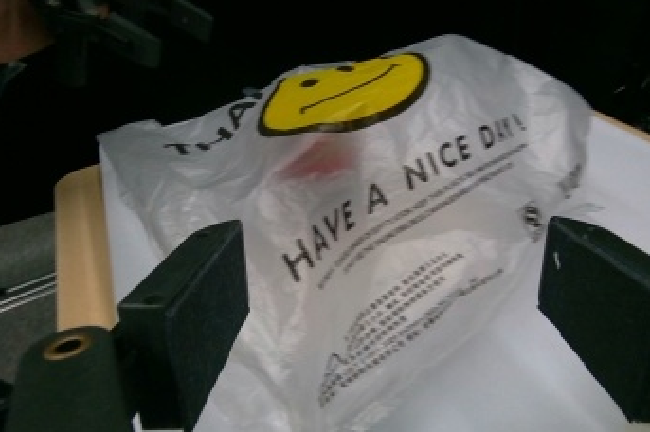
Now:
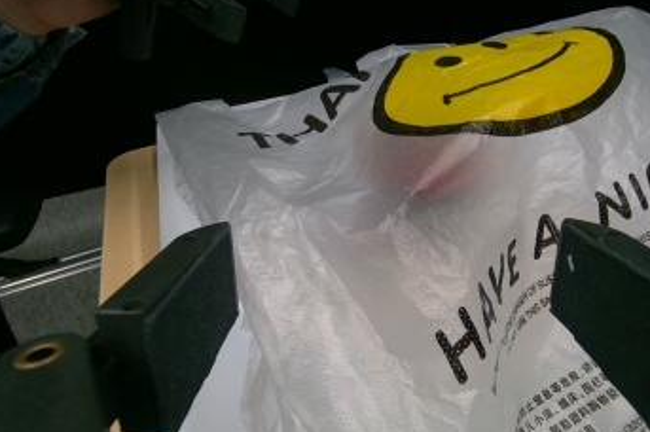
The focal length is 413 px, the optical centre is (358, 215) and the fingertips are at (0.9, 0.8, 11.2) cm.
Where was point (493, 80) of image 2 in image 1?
[334, 95]
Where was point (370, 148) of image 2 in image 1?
[253, 147]
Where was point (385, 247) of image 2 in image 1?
[252, 208]
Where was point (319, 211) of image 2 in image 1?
[215, 191]
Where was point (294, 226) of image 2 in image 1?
[199, 203]
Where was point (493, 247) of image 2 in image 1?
[329, 204]
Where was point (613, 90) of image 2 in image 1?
[417, 96]
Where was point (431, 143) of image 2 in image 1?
[288, 140]
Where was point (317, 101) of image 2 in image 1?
[226, 116]
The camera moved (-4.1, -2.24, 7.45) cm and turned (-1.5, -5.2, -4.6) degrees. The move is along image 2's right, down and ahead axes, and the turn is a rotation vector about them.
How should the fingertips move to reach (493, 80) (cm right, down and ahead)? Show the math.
Same point in image 1: (334, 95)
Lens distortion: small
Corrected for the turn = (334, 95) rotated by (1.5, 5.2, 4.6) degrees = (382, 83)
Parallax in x = 382 - 493 = -111 px
Pixels from centre = 382 - 358 = 24 px
Depth = (focal length · move right - pixels from centre · move ahead) / parallax = (413 · (-4.1) - 24 · 7.45) / (-111) = (-1693.3 - 178.8) / (-111) = -1872.1 / (-111) = 16.9 cm
Right of the camera = (x - centre x) · depth / focal length = (493 - 358) · 16.9 / 413 = 5.5 cm
Down from the camera = (y - centre y) · depth / focal length = (80 - 215) · 16.9 / 413 = -5.5 cm
From the fingertips = (right, down, depth) - fingertips = (5.5, -5.5, 16.9) - (0.9, 0.8, 11.2) = (4.6, -6.3, 5.7) cm
Would the fingertips close on that exact spot? no
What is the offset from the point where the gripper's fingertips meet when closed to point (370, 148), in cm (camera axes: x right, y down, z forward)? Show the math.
Same point in image 1: (253, 147)
Lens distortion: small
Corrected for the turn = (253, 147) rotated by (1.5, 5.2, 4.6) degrees = (298, 131)
Parallax in x = 298 - 370 = -72 px
Pixels from centre = 298 - 358 = -60 px
Depth = (focal length · move right - pixels from centre · move ahead) / parallax = (413 · (-4.1) - (-60) · 7.45) / (-72) = (-1693.3 - (-447)) / (-72) = -1246.3 / (-72) = 17.3 cm
Right of the camera = (x - centre x) · depth / focal length = (370 - 358) · 17.3 / 413 = 0.5 cm
Down from the camera = (y - centre y) · depth / focal length = (148 - 215) · 17.3 / 413 = -2.8 cm
From the fingertips = (right, down, depth) - fingertips = (0.5, -2.8, 17.3) - (0.9, 0.8, 11.2) = (-0.4, -3.6, 6.1) cm
Would the fingertips close on that exact spot? no
